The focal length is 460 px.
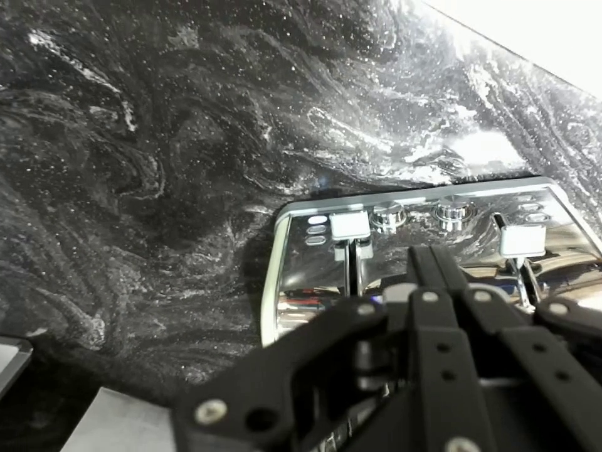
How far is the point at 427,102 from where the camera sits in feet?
1.320

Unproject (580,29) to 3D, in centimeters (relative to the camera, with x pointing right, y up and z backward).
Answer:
(23.1, 16.3, -36.1)

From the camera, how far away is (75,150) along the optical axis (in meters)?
0.452

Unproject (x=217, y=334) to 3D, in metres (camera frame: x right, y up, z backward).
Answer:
(-0.095, -0.127, -0.547)

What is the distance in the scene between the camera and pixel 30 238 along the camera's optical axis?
506 mm

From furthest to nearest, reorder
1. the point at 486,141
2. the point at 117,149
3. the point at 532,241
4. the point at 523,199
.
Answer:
1. the point at 117,149
2. the point at 486,141
3. the point at 523,199
4. the point at 532,241

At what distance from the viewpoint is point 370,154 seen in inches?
16.91

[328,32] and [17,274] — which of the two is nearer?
[328,32]

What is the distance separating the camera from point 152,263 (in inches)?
19.94

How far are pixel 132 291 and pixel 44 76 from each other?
0.755ft

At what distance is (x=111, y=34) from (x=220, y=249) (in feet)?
0.713

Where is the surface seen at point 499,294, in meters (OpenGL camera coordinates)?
(0.056, -0.019, -0.125)

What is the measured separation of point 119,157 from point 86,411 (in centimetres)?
30.9

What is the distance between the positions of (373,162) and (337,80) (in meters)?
0.083

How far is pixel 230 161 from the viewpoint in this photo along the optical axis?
0.443m

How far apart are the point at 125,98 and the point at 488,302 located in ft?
1.278

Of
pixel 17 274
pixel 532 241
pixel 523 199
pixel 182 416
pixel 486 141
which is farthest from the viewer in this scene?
pixel 17 274

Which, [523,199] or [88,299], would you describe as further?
[88,299]

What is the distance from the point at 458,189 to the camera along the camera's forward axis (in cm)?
40.8

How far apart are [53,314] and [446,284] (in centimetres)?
53.5

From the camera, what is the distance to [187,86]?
414 millimetres

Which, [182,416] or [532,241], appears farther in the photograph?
[532,241]

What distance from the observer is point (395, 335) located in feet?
0.395
